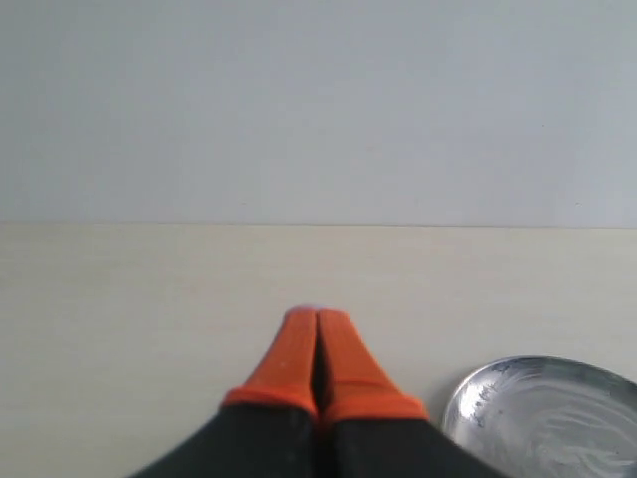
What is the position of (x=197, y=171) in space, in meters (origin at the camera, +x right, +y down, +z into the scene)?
(-0.162, -0.090, 0.655)

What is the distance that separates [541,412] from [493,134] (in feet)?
1.179

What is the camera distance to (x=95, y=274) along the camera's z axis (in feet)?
1.943

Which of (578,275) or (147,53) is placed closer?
(147,53)

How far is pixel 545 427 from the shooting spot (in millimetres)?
451

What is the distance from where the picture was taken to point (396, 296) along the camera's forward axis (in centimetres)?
59.5

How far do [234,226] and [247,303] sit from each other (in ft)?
0.547

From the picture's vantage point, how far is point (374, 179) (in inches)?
27.06

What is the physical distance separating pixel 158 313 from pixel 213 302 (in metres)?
0.060

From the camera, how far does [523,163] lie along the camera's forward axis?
27.23 inches

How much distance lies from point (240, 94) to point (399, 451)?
0.584 m

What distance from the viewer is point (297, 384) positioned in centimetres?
8.4

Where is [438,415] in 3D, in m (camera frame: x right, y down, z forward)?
(0.109, 0.160, 0.460)

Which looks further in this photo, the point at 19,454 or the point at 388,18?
the point at 388,18

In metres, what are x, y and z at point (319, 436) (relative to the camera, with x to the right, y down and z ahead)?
(0.000, 0.040, 0.102)

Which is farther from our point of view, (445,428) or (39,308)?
(39,308)

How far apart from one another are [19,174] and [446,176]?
569 millimetres

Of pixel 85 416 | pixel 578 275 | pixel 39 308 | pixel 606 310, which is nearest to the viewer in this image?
pixel 85 416

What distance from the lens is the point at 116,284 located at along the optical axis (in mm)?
579

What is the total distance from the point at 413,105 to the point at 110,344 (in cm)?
45.1

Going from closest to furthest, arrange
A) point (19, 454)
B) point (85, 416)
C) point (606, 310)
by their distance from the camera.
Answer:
1. point (19, 454)
2. point (85, 416)
3. point (606, 310)

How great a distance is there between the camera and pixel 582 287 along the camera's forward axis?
633 millimetres

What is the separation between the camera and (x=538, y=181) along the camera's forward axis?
711 millimetres
